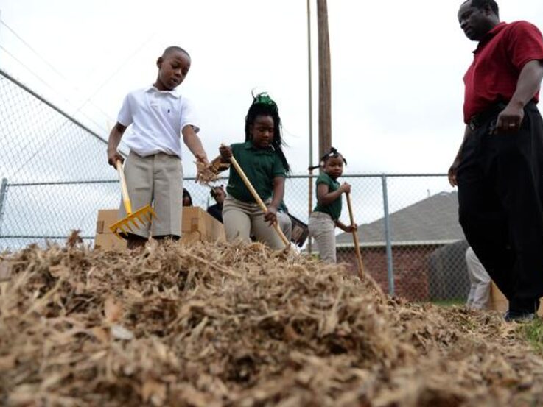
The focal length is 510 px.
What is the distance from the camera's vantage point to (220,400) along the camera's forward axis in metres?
1.14

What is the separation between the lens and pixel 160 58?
4145 mm

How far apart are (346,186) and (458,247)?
24.0 ft

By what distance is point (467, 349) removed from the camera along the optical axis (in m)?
1.74

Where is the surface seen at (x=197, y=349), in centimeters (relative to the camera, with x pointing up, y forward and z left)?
(-40, 138, 20)

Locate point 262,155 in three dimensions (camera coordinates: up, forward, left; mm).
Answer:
(430, 4547, 80)

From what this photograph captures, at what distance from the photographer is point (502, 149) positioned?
115 inches

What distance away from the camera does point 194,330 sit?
144 cm

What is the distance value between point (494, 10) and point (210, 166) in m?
2.27

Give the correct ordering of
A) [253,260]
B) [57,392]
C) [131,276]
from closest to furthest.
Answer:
1. [57,392]
2. [131,276]
3. [253,260]

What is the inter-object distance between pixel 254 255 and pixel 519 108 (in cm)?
169

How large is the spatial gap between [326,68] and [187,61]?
4038mm

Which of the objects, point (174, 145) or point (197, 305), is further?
point (174, 145)

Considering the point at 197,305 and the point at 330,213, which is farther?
the point at 330,213

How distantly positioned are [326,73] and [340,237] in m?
12.5

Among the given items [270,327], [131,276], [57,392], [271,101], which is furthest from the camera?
[271,101]

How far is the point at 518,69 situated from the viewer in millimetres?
3027

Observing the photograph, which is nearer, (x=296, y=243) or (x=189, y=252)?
(x=189, y=252)

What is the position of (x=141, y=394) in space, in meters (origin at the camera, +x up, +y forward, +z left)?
(-0.42, 1.12, 0.29)

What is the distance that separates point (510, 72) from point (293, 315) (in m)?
2.47

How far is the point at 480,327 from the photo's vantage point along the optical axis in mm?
2551

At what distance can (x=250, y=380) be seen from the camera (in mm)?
1262

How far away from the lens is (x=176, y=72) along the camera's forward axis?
4.01m
